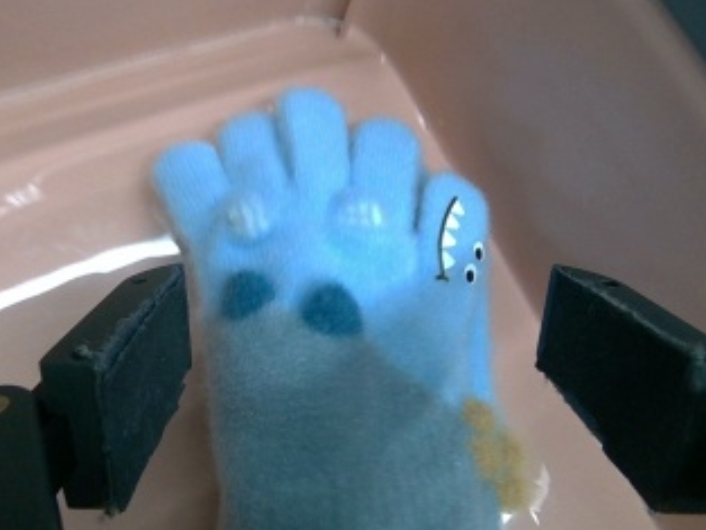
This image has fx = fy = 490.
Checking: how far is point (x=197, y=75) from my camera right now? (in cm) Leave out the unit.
16.1
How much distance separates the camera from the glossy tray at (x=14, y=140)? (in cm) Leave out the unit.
14.1
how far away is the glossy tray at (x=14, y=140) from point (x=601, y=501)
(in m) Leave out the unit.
0.214
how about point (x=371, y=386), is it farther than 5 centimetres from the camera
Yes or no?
Yes
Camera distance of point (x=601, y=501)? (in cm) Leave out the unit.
15.9
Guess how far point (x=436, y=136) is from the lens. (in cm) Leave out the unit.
17.9
